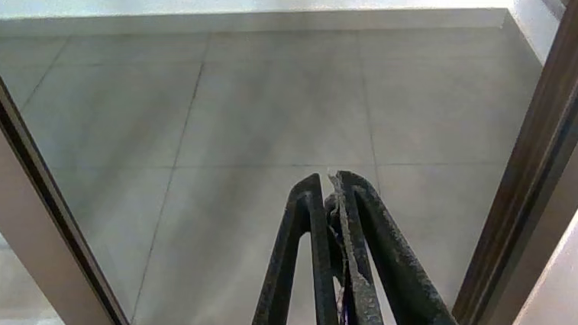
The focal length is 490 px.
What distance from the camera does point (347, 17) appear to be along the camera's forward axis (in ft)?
6.768

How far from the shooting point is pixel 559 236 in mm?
529

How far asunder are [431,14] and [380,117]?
0.697 meters

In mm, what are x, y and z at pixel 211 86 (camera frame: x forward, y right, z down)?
(1778, -277, -268)

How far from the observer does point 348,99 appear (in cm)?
169.3

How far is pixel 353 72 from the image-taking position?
5.939 feet

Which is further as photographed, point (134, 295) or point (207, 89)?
point (207, 89)

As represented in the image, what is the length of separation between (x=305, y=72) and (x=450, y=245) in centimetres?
87.2

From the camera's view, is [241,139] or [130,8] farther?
[130,8]

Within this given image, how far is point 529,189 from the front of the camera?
22.19 inches

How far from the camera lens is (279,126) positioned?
5.275ft

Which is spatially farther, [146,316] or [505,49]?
[505,49]

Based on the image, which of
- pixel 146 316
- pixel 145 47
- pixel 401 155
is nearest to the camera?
pixel 146 316

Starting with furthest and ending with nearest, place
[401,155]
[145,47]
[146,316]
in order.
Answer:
1. [145,47]
2. [401,155]
3. [146,316]

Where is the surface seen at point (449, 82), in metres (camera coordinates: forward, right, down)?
(1.739, 0.562, -0.280)

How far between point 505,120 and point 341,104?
20.72 inches

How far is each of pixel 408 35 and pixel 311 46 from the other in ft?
1.280

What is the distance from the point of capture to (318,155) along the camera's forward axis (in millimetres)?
1504

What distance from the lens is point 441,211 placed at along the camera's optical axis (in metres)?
1.317

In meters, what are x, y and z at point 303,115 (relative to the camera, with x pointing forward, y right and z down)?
(1.642, 0.049, -0.153)

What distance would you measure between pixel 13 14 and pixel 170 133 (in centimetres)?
106.5

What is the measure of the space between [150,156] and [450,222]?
0.891 m

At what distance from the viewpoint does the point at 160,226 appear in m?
1.321
